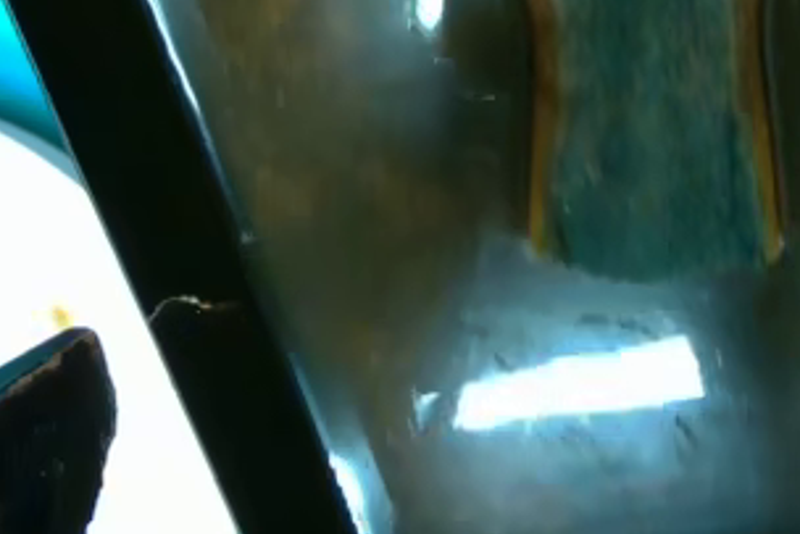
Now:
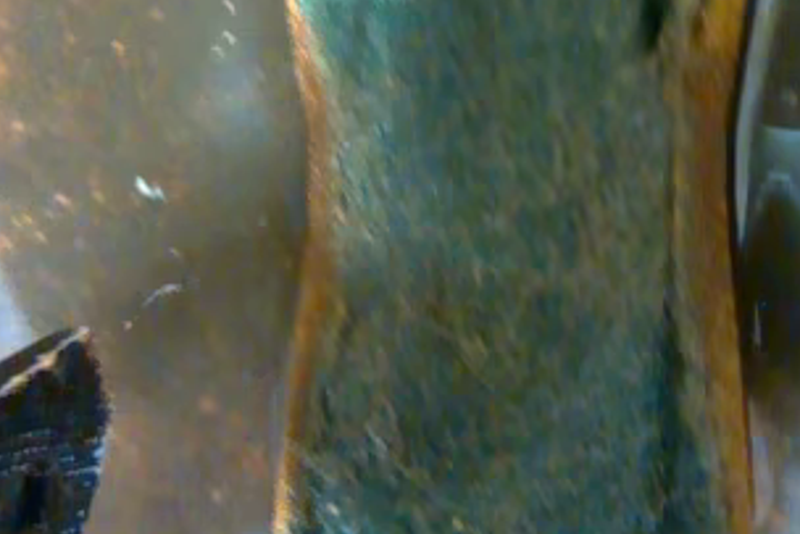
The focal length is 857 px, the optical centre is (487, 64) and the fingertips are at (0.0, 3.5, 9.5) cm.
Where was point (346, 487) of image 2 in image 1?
[571, 195]
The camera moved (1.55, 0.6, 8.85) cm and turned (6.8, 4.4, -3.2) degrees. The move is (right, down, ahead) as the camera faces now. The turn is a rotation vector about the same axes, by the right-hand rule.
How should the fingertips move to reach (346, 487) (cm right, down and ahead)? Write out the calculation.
In image 1: (571, 195)
Lens distortion: small
With the camera's turn undone = (571, 195) rotated by (-6.8, -4.4, 3.2) degrees = (496, 303)
Shift in y = 303 - 487 = -184 px
Pixels from centre = 303 - 64 = 239 px
Depth = (focal length * move down - pixels from centre * move ahead) / shift = (857 * 0.6 - 239 * 8.85) / (-184) = (514.2 - 2115.15) / (-184) = -1600.95 / (-184) = 8.7 cm
Right of the camera = (x - centre x) * depth / focal length = (346 - 487) * 8.7 / 857 = -1.4 cm
Down from the camera = (y - centre y) * depth / focal length = (487 - 64) * 8.7 / 857 = 4.3 cm
From the fingertips = (right, down, depth) - fingertips = (-1.4, 4.3, 8.7) - (0.0, 3.5, 9.5) = (-1.4, 0.8, -0.8) cm
Between the fingers? yes
